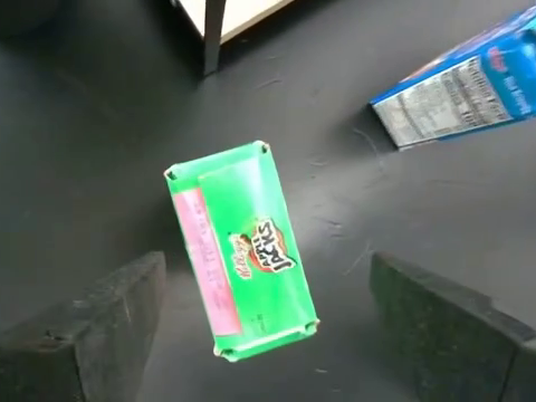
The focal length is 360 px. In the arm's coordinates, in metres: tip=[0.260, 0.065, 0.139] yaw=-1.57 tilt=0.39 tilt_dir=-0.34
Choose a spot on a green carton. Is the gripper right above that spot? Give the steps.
Green carton: pixel (225, 185)
Going straight down, the gripper lands at: (255, 257)
Error right in the picture: about -0.011 m
Error up in the picture: about 0.026 m
Picture right, in the arm's axes = (cos(yaw), sin(yaw)) = (cos(-1.57), sin(-1.57)) = (0.001, -1.000)
Picture up, in the arm's axes = (-sin(yaw), cos(yaw)) = (1.000, 0.001)
Move = error right * picture right + error up * picture up = -0.011 * (0.001, -1.000) + 0.026 * (1.000, 0.001) = (0.026, 0.011) m
Goal = tip + move = (0.260, 0.065) + (0.026, 0.011) = (0.286, 0.076) m
Distance to move = sqrt(0.026^2 + 0.011^2) = 0.028 m
Lined up (within 0.02 m)? 0.028 >= 0.02, so no
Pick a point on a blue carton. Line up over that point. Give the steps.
Blue carton: pixel (513, 76)
Going straight down, the gripper lands at: (255, 257)
Error right in the picture: about 0.116 m
Error up in the picture: about 0.076 m
Picture right, in the arm's axes = (cos(yaw), sin(yaw)) = (cos(-1.57), sin(-1.57)) = (0.001, -1.000)
Picture up, in the arm's axes = (-sin(yaw), cos(yaw)) = (1.000, 0.001)
Move = error right * picture right + error up * picture up = 0.116 * (0.001, -1.000) + 0.076 * (1.000, 0.001) = (0.076, -0.116) m
Goal = tip + move = (0.260, 0.065) + (0.076, -0.116) = (0.336, -0.051) m
Distance to move = sqrt(0.076^2 + (-0.116)^2) = 0.139 m
Lined up already (within 0.02 m)? 0.139 >= 0.02, so no
